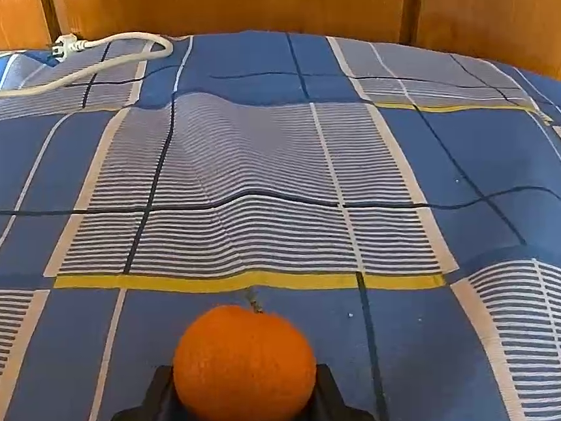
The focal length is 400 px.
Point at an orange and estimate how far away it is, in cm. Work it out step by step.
Location: (244, 369)
Opposite edges: (174, 354), (312, 389)
Size in pixels = sqrt((312 - 174)**2 + (389 - 354)**2) = 142 px
Real size ~ 4.0 cm
Depth = focal length * real size / size in pixels = 400 * 4.0 / 142 = 11.3 cm
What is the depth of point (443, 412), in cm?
10.9
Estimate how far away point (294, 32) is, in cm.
37.1
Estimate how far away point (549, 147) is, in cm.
21.8
